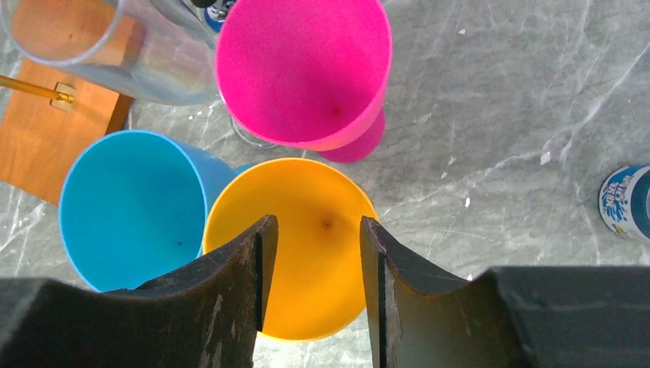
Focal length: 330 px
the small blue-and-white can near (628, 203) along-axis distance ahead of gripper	0.063 m
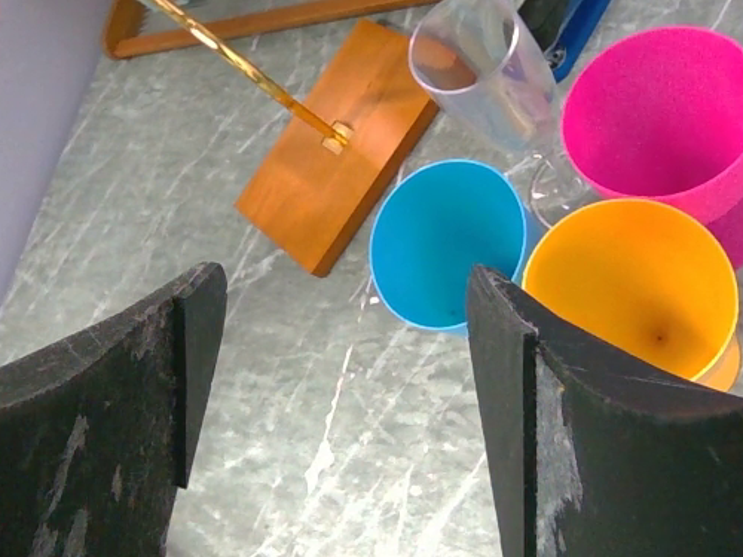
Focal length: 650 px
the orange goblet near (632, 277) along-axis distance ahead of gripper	0.094 m
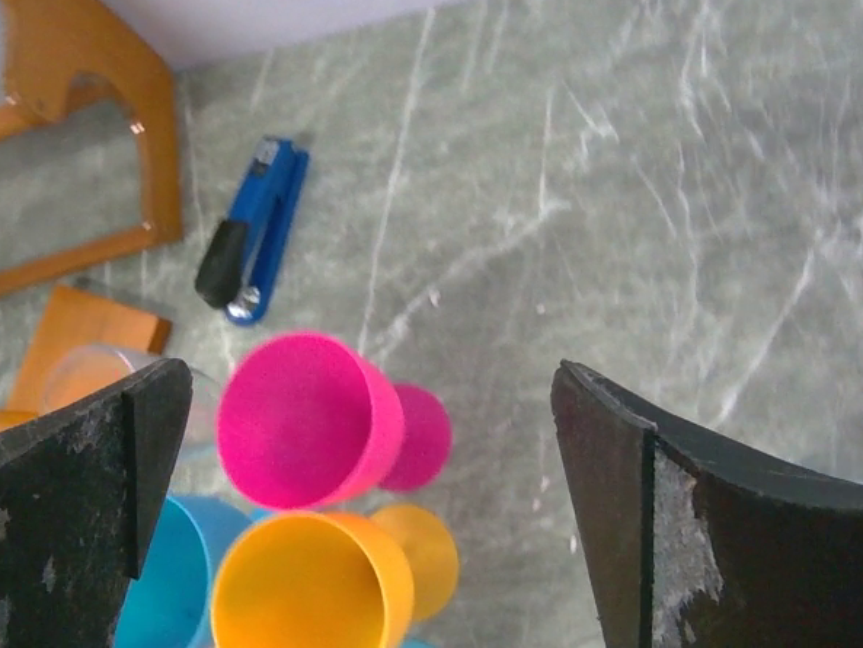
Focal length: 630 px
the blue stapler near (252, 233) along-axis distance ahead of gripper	0.257 m
